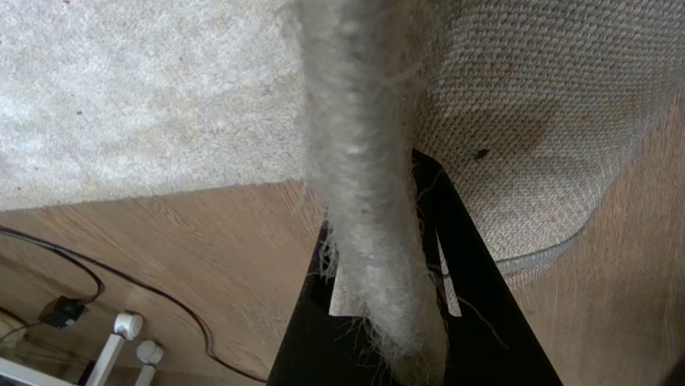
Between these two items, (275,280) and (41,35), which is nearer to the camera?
(41,35)

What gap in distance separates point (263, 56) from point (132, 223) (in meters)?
0.40

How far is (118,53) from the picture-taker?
402mm

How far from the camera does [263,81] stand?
39.5 centimetres

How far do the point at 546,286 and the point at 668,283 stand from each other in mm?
125

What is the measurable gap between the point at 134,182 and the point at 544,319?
53.9 centimetres

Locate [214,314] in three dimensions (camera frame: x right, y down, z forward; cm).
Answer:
(-22.9, 21.9, 88.6)

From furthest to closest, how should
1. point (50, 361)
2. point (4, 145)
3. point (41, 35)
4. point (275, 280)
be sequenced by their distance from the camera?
point (50, 361), point (275, 280), point (4, 145), point (41, 35)

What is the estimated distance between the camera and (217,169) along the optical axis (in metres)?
0.51

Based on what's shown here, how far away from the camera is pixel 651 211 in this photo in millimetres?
434

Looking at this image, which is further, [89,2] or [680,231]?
[680,231]

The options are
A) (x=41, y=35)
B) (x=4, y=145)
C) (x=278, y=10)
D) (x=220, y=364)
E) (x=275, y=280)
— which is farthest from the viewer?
(x=220, y=364)

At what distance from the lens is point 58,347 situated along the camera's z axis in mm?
1388

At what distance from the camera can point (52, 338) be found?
4.285 feet

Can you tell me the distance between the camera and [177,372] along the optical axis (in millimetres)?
1312

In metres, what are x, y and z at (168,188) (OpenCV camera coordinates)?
(-0.198, -0.006, 0.559)

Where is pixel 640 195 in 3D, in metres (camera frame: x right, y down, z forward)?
(0.262, 0.002, 0.422)

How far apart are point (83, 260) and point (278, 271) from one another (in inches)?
14.33

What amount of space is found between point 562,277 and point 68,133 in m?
0.56

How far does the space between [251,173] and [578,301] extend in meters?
0.41

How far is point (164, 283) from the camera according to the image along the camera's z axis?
0.82 m

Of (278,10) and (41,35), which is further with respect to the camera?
(41,35)

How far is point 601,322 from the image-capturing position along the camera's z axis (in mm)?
612
